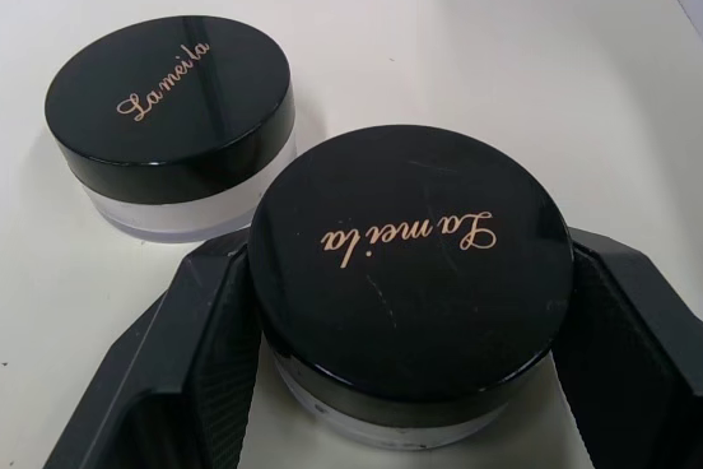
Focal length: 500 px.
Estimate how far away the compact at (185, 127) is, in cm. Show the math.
Real size ≈ 4.6 cm
Endpoints: (59, 142), (293, 116)
Apparent size = √((293 − 59)² + (142 − 116)²) = 235 px
Depth = focal length × real size / apparent size = 500 × 4.6 / 235 = 9.8 cm
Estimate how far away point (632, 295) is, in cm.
6.6
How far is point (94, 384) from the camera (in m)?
0.06
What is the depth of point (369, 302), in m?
0.07
